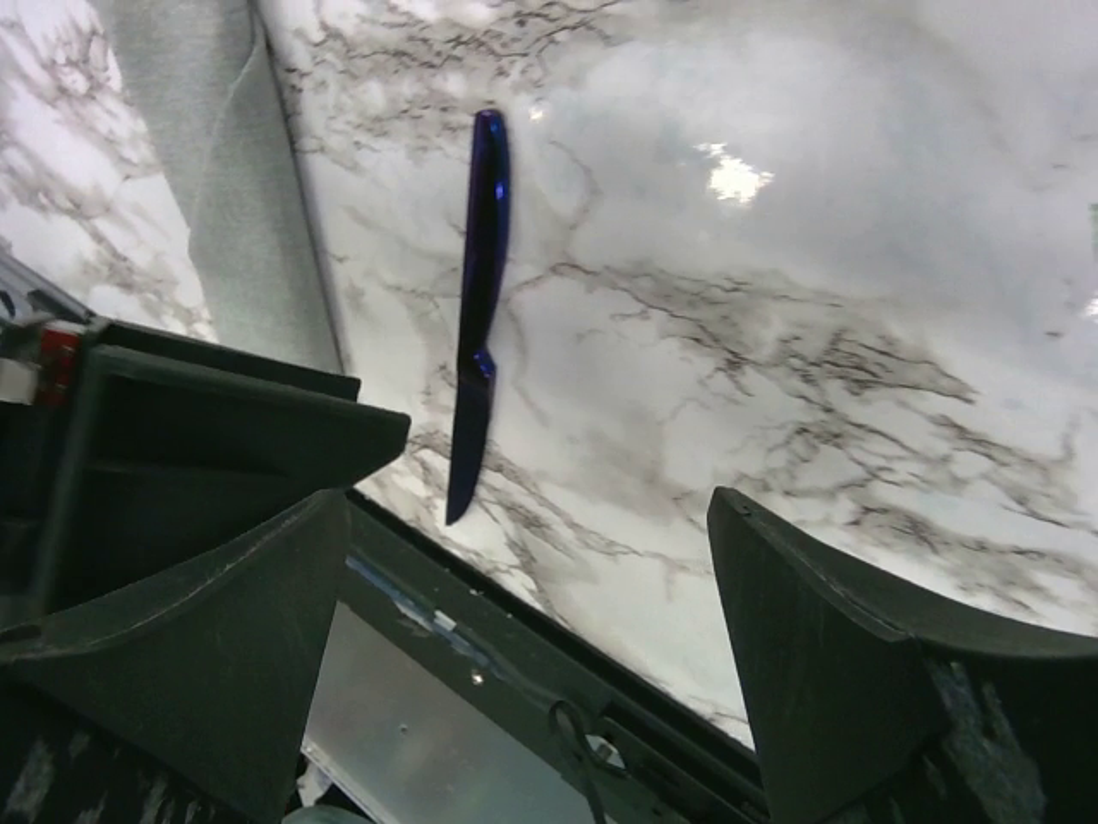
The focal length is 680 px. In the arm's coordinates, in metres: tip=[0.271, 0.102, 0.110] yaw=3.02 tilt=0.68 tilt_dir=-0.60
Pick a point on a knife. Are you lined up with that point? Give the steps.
Knife: pixel (489, 170)
Spot straight below the gripper: (712, 339)
Gap right in the image ≈ -0.086 m
Gap up in the image ≈ 0.042 m
Image right, in the arm's axes = (cos(yaw), sin(yaw)) = (cos(3.02), sin(3.02)) = (-0.993, 0.121)
Image up, in the arm's axes = (-sin(yaw), cos(yaw)) = (-0.121, -0.993)
Move = gap right × image right + gap up × image up = -0.086 × (-0.993, 0.121) + 0.042 × (-0.121, -0.993) = (0.080, -0.052) m
New position = tip + move = (0.271, 0.102) + (0.080, -0.052) = (0.351, 0.050) m
Distance to move = √(0.080² + (-0.052)²) = 0.095 m
Lined up (within 0.02 m)? 0.095 ≥ 0.02, so no
